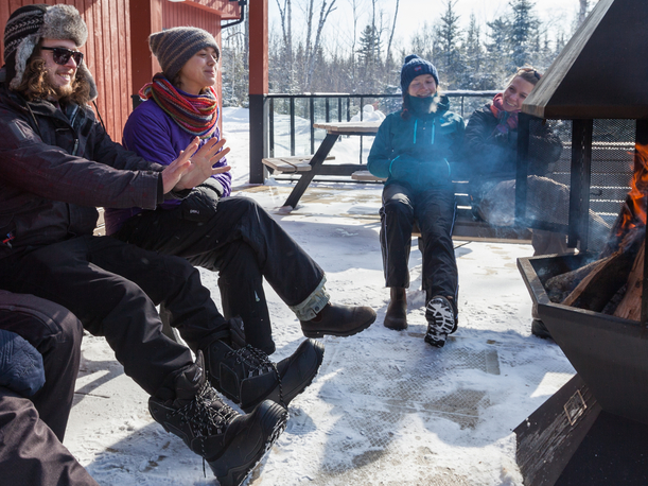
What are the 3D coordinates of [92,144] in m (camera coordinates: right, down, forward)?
(-0.86, -0.37, 2.16)

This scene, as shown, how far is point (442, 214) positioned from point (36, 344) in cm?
209

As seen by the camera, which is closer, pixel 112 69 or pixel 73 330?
pixel 73 330

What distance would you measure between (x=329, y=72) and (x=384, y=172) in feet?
96.4

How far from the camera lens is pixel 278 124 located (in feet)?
58.9

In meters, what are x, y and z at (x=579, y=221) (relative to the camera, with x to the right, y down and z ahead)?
(1.12, -0.11, 2.72)

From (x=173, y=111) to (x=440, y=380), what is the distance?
1.52 meters

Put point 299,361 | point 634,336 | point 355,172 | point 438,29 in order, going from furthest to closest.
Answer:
point 438,29 → point 355,172 → point 299,361 → point 634,336

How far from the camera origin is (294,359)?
209cm

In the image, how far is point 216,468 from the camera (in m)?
1.74

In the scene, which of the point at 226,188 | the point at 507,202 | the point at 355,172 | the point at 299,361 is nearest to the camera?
the point at 299,361

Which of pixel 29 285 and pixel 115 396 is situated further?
pixel 115 396

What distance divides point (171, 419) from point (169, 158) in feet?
3.51

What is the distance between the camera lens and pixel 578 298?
6.47 ft

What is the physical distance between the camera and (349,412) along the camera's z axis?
2221mm

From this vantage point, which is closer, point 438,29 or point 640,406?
point 640,406

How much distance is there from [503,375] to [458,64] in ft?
95.5

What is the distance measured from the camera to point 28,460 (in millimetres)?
1246

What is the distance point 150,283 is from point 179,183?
360mm

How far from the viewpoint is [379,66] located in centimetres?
3136

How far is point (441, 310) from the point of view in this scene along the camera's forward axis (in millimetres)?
2766

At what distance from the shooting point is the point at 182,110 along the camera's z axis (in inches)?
94.6

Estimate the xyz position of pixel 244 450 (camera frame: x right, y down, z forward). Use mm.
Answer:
(-227, 574, 1747)
